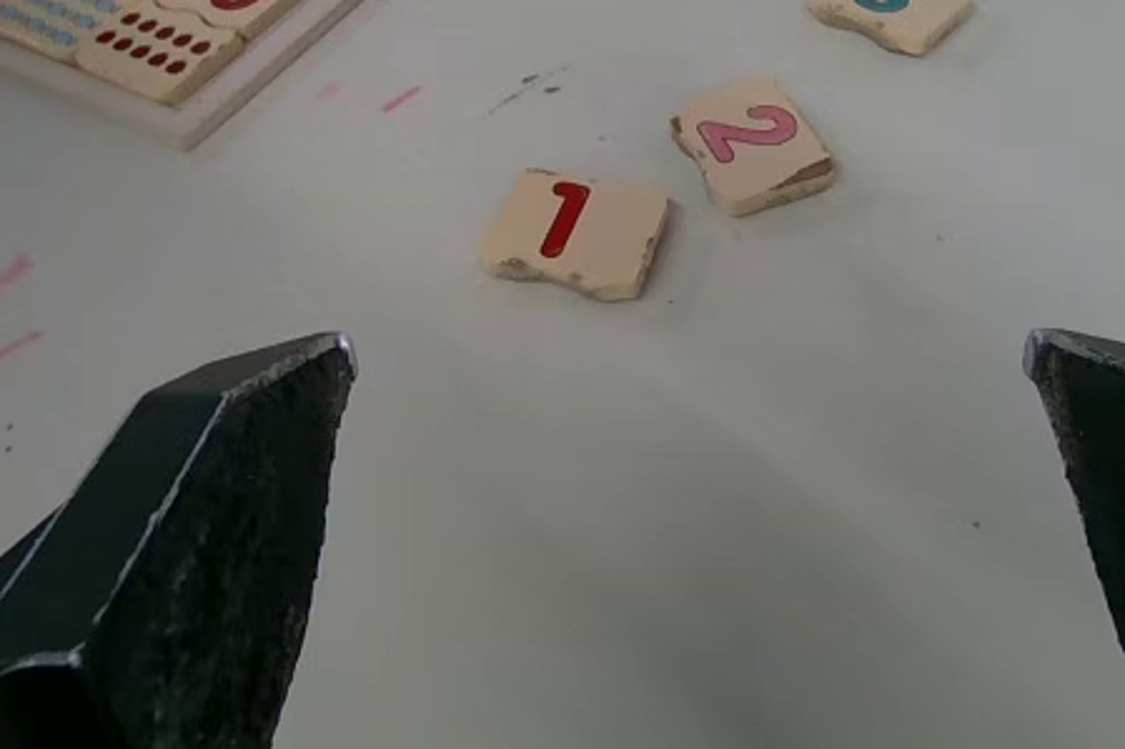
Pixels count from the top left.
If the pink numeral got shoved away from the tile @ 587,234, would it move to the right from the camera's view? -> Yes.
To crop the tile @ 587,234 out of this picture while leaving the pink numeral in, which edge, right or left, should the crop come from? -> Left.
